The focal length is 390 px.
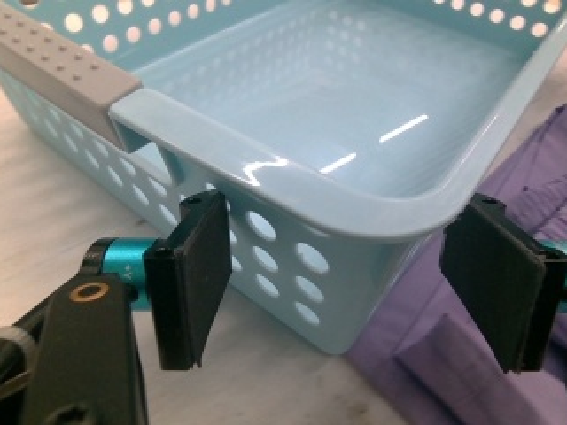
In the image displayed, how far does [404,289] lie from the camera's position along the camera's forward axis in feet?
0.48

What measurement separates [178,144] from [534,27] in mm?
287

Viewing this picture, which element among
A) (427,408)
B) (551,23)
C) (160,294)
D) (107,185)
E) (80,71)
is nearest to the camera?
(160,294)

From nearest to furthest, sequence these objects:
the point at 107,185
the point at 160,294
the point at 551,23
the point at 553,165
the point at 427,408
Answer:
the point at 160,294 < the point at 427,408 < the point at 107,185 < the point at 553,165 < the point at 551,23

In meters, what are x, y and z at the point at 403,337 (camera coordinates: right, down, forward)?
(0.042, 0.043, 0.131)

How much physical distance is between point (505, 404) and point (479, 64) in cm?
24.1

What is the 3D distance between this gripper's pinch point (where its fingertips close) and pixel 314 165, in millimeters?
84

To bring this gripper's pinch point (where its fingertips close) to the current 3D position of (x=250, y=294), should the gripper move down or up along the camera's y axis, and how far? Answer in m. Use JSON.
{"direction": "down", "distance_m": 0.028}

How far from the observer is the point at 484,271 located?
0.273ft

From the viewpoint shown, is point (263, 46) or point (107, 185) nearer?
point (107, 185)

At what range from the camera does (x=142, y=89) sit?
95 mm

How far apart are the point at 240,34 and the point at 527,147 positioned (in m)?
0.20

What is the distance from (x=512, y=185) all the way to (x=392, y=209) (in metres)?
0.15

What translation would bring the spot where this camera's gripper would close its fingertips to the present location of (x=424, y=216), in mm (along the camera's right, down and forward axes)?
(10, -1, -41)

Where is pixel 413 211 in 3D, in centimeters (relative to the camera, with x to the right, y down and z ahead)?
(2.4, 0.0, 7.0)

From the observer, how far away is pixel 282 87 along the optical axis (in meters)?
0.23

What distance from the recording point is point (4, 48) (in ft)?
0.37

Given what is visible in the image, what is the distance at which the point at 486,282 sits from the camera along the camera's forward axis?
0.08 m

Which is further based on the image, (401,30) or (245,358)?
(401,30)

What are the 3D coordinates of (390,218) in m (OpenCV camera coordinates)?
(0.019, 0.001, 0.069)

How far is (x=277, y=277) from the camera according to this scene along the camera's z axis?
0.10 meters

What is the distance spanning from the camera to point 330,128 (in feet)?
0.69

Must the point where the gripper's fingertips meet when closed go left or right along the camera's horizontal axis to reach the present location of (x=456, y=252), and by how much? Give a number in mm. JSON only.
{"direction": "right", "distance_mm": 28}

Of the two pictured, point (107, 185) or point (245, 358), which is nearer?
point (245, 358)

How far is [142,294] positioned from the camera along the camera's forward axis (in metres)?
0.08

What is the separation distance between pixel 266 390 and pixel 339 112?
15.6 centimetres

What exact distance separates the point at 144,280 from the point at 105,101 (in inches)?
1.72
